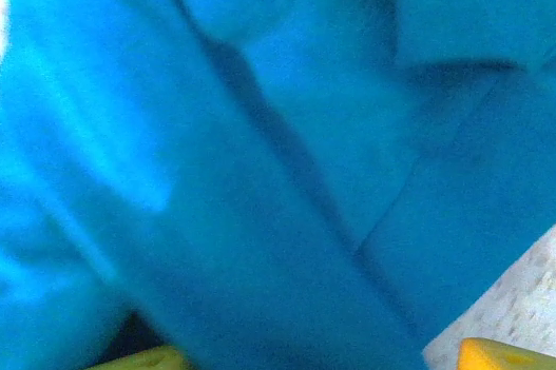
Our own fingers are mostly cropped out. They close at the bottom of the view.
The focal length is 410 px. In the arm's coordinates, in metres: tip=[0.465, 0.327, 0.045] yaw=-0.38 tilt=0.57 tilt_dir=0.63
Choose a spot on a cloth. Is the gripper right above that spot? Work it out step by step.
Cloth: pixel (391, 207)
Where the gripper would land: (326, 356)
Error right in the picture: about 0.026 m
Error up in the picture: about 0.035 m
Picture right, in the arm's axes = (cos(yaw), sin(yaw)) = (cos(-0.38), sin(-0.38)) = (0.929, -0.371)
Picture up, in the arm's axes = (-sin(yaw), cos(yaw)) = (0.371, 0.929)
Move = error right * picture right + error up * picture up = 0.026 * (0.929, -0.371) + 0.035 * (0.371, 0.929) = (0.037, 0.023) m
Goal = tip + move = (0.465, 0.327) + (0.037, 0.023) = (0.502, 0.350) m
Distance to move = sqrt(0.037^2 + 0.023^2) = 0.044 m
Lined up (within 0.02 m)? 0.044 >= 0.02, so no
